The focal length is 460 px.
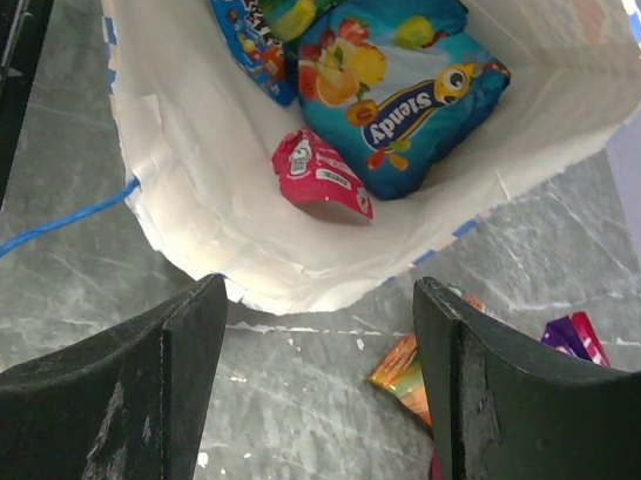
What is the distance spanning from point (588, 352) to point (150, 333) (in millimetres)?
420

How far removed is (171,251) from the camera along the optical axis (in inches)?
10.40

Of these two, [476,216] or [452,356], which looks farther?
[476,216]

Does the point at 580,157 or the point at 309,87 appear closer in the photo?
the point at 580,157

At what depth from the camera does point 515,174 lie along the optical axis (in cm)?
20.5

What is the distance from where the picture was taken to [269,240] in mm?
309

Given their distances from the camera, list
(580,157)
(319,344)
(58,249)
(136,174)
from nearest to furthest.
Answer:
(580,157)
(136,174)
(58,249)
(319,344)

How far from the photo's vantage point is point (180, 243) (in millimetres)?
271

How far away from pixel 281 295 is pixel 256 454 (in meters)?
0.12

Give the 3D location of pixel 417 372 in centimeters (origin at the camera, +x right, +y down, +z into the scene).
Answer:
(7.4, 10.1, 35.1)

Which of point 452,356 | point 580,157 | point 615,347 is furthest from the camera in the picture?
point 615,347

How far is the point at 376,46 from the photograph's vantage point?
392mm

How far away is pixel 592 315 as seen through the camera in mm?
519

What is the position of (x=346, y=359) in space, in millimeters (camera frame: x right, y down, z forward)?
(21, 93, 360)

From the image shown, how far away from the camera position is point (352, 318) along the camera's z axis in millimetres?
375

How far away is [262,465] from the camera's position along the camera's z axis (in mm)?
307

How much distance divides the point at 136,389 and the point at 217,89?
0.983 feet

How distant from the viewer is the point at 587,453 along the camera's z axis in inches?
2.06

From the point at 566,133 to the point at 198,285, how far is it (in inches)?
7.09

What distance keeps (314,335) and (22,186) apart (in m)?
0.22

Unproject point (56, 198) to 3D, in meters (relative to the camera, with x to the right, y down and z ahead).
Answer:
(-0.172, -0.027, 0.305)

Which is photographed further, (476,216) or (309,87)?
(309,87)

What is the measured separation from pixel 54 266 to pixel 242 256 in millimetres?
117
